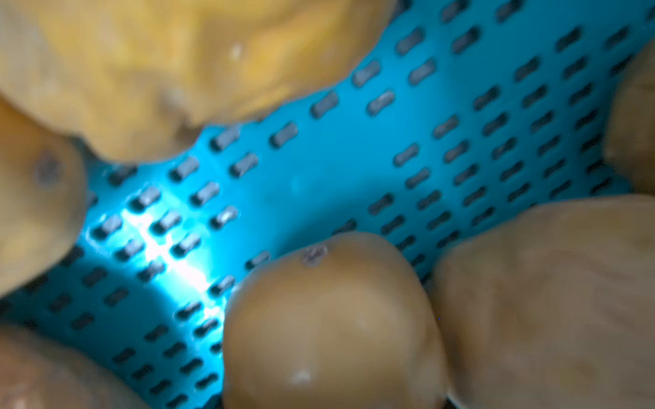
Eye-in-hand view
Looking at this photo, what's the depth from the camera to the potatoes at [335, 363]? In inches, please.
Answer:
3
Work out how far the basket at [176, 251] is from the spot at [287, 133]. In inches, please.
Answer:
2
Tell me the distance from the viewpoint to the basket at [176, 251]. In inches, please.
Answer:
4
